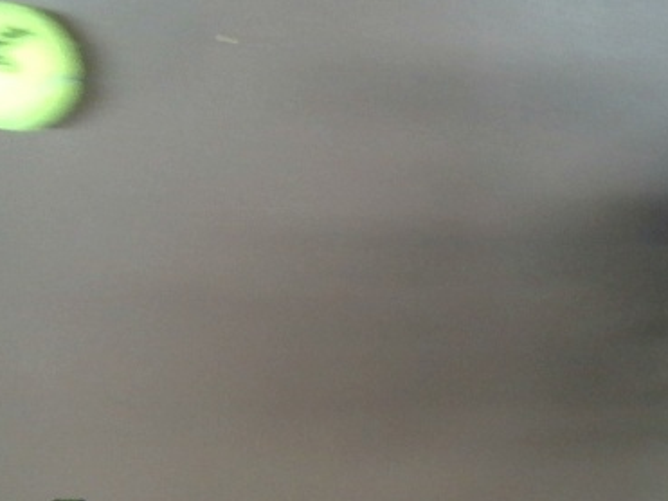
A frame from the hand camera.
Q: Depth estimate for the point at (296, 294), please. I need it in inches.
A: roughly 19.3 in
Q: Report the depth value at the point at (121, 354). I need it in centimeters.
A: roughly 48.4 cm
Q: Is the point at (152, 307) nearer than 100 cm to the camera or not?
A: yes
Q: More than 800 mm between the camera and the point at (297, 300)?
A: no
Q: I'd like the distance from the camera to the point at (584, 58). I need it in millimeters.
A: roughly 470 mm
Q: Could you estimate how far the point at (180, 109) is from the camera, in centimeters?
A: roughly 44.0 cm
